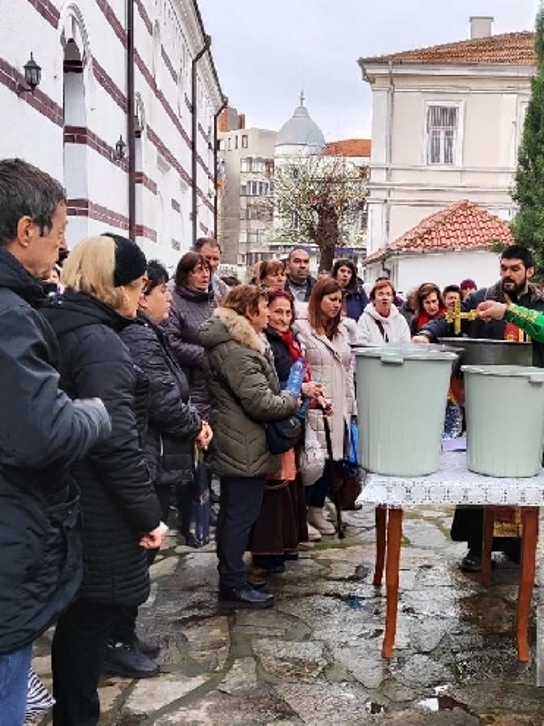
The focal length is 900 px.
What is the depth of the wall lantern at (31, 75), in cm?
866.4
